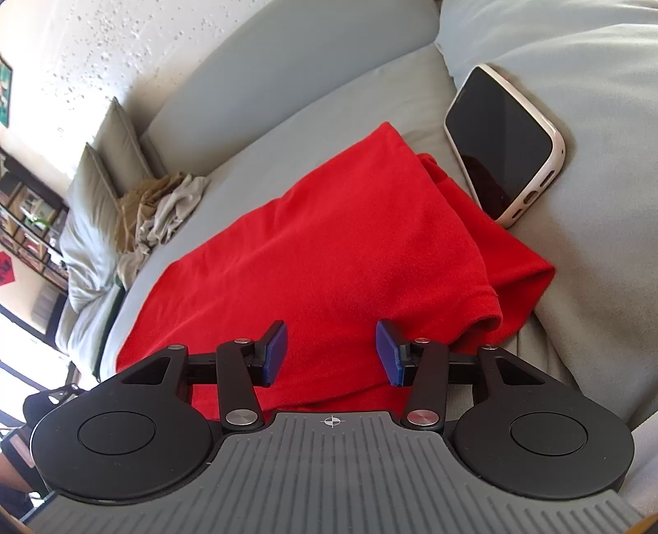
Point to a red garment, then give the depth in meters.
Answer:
(329,247), 0.193 meters

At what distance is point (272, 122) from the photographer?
620 mm

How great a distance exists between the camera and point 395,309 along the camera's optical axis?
142 mm

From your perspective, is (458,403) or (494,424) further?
(458,403)

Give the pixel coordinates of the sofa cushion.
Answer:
[576,82]

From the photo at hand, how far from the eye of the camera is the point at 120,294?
672mm

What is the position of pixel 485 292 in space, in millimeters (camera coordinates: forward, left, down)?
(116, -62, 13)

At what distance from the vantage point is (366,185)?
21.6 cm

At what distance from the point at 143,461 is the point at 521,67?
295 millimetres

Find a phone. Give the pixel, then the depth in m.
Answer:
(503, 141), 0.178 m

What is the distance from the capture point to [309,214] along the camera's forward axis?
25.1cm

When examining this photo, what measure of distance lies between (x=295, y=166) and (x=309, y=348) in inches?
12.12

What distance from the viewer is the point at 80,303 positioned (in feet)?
3.505

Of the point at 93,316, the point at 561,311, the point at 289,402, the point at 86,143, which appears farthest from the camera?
the point at 93,316

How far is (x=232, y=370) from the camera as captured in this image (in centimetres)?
7.7

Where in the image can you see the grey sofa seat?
(274, 161)

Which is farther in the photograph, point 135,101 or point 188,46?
point 135,101

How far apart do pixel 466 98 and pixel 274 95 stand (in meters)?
0.474

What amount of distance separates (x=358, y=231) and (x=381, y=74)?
37.4 cm

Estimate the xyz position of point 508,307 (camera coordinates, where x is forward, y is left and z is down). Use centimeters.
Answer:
(14.0, -8.9, 2.5)

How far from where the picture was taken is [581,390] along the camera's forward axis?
3.77 inches
